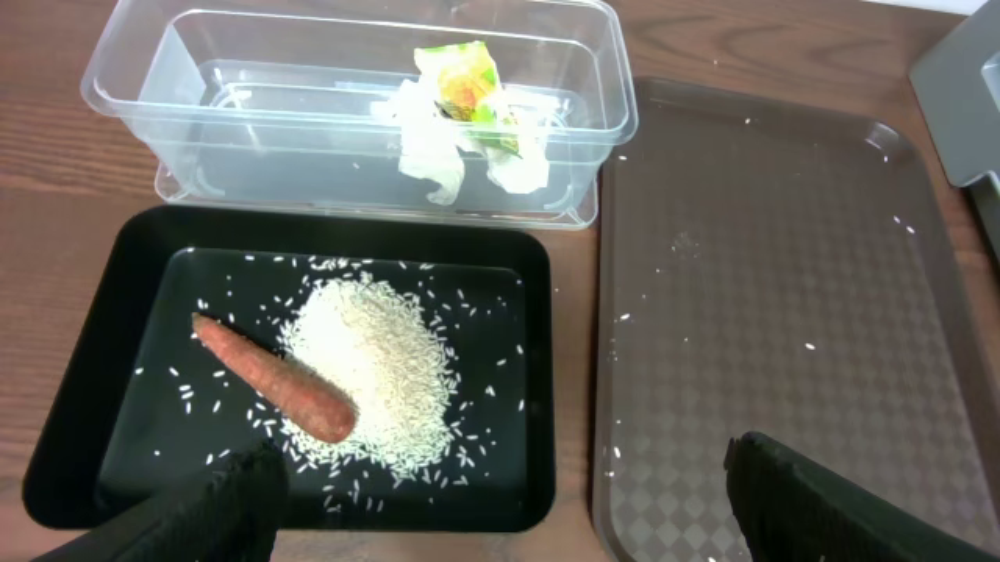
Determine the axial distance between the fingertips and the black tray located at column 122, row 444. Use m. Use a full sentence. In the gripper's forward direction, the gap from the tips to the black tray located at column 122, row 444 measures 0.155 m.
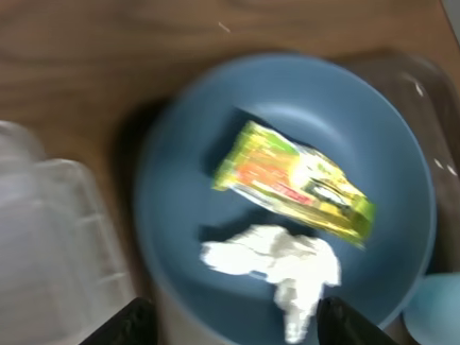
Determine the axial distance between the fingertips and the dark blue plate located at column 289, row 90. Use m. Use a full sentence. In the gripper's forward direction, the gap from the tips to the dark blue plate located at column 289, row 90 measures 0.202 m.
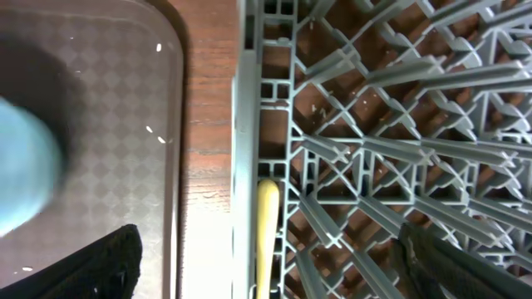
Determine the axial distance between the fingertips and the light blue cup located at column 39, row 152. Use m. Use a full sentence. In the gripper's forward direction, the gap from the tips to the light blue cup located at column 39, row 152 measures 0.114 m.
